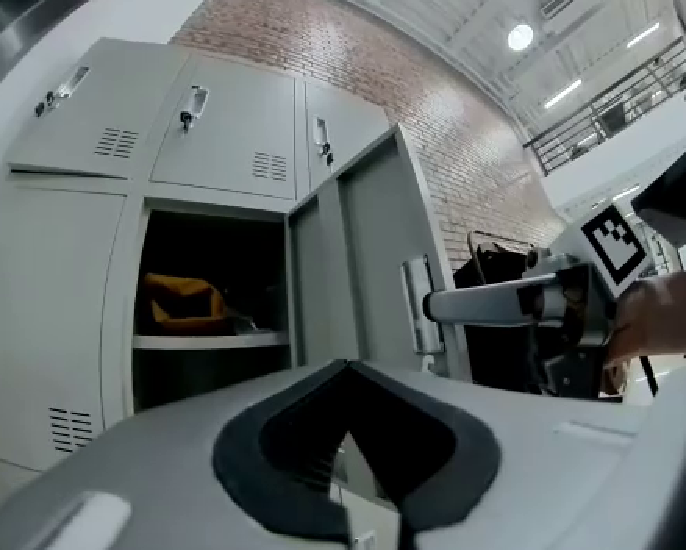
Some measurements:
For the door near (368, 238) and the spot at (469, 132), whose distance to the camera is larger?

The spot at (469, 132).

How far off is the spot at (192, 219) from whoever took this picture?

0.366 m.

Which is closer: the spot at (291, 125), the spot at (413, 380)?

The spot at (413, 380).

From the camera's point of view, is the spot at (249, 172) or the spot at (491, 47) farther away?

The spot at (491, 47).

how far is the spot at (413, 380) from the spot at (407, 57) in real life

3.419 m.

